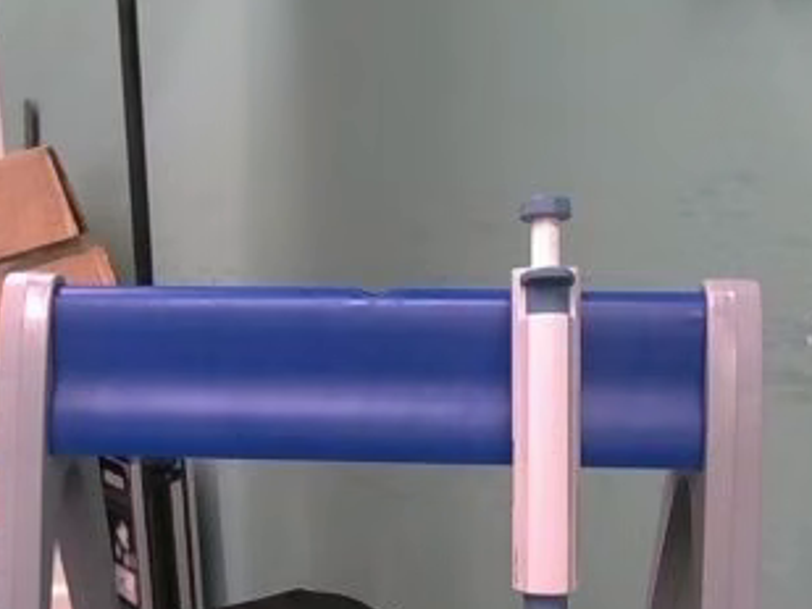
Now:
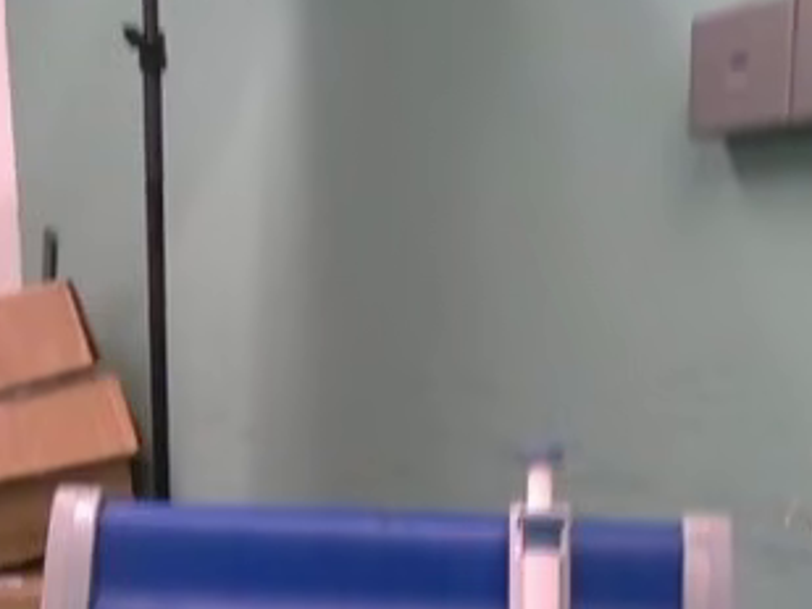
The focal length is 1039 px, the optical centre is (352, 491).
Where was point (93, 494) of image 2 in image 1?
[47, 280]
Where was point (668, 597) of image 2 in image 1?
[690, 369]
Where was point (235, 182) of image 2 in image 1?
[218, 27]
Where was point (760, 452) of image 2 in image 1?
[781, 271]
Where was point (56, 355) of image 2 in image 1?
[39, 224]
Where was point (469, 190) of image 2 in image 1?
[466, 9]
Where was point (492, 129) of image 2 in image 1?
out of view
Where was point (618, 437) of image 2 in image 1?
[628, 267]
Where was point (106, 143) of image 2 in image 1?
out of view
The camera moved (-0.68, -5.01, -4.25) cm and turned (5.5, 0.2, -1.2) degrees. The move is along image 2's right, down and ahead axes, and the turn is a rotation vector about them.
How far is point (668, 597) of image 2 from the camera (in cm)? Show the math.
Same point in image 1: (690, 369)
Lens distortion: small
With the camera's turn undone = (690, 369) rotated by (-5.5, -0.2, 1.2) degrees = (685, 476)
Parallax in y = 476 - 597 = -121 px
Pixels from centre = 476 - 491 = -15 px
Depth = (focal length · move down - pixels from centre · move ahead) / parallax = (1039 · (-5.01) - (-15) · (-4.25)) / (-121) = (-5205.39 - 63.75) / (-121) = -5269.14 / (-121) = 43.5 cm
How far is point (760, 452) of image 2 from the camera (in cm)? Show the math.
Same point in image 1: (781, 271)
Lens distortion: small
With the camera's turn undone = (781, 271) rotated by (-5.5, -0.2, 1.2) degrees = (774, 382)
Parallax in y = 382 - 452 = -70 px
Pixels from centre = 382 - 491 = -109 px
Depth = (focal length · move down - pixels from centre · move ahead) / parallax = (1039 · (-5.01) - (-109) · (-4.25)) / (-70) = (-5205.39 - 463.25) / (-70) = -5668.64 / (-70) = 81.0 cm
